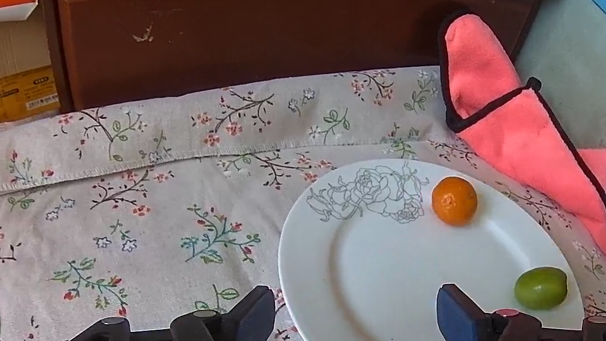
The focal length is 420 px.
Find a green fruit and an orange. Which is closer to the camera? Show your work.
Green fruit: pixel (540, 287), depth ≈ 24.2 cm
Orange: pixel (456, 201), depth ≈ 28.5 cm
Depths: 24.2 < 28.5
Answer: green fruit
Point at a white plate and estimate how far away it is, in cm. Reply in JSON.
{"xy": [368, 254], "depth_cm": 26.0}
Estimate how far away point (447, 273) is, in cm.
26.5
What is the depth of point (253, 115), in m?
0.297
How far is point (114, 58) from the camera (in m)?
0.255
